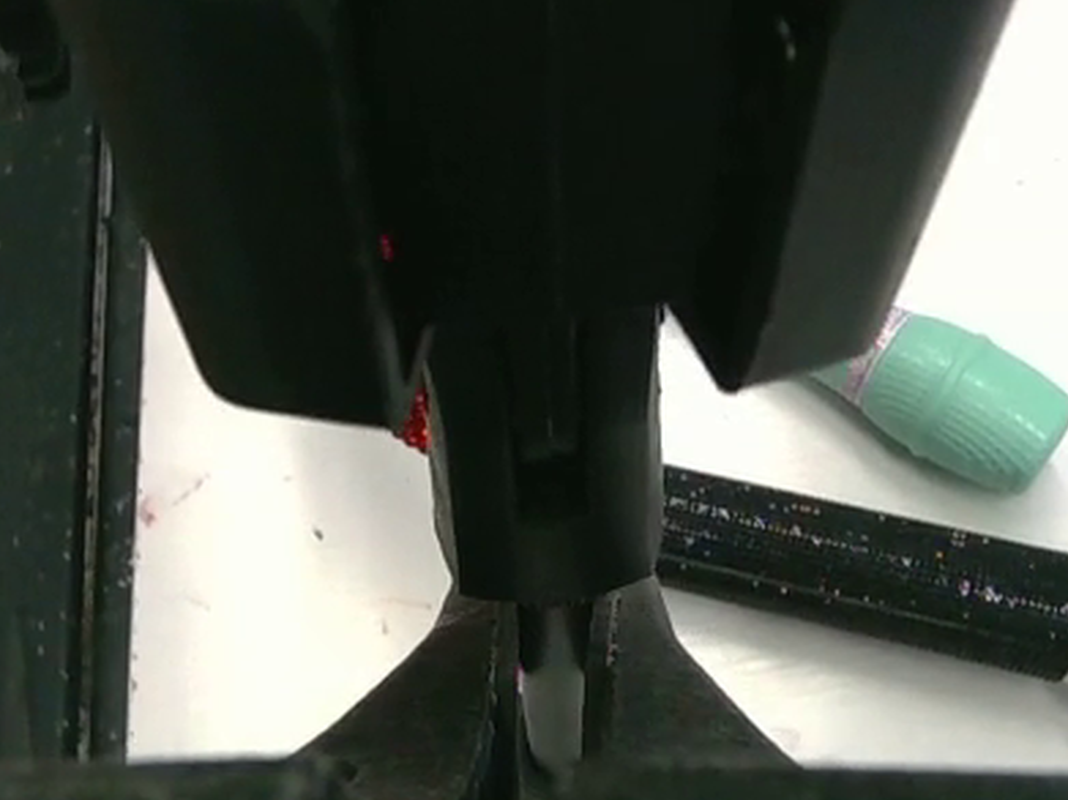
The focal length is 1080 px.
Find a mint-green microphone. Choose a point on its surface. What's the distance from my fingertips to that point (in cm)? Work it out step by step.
Where the fingertips would meet: at (569, 574), depth ≈ 14.9 cm
Mint-green microphone: at (938, 386), depth ≈ 34.4 cm
Ahead = object depth − fingertip depth = 34.4 − 14.9 = 19.5 cm
Right of the fingertips ≈ 11.0 cm
Down from the fingertips ≈ -3.4 cm
Distance = √(ahead² + right² + down²) = √(19.5² + 11.0² + (-3.4)²) = 22.6 cm
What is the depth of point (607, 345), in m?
0.083
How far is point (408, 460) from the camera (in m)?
0.387
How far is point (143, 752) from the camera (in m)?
0.342
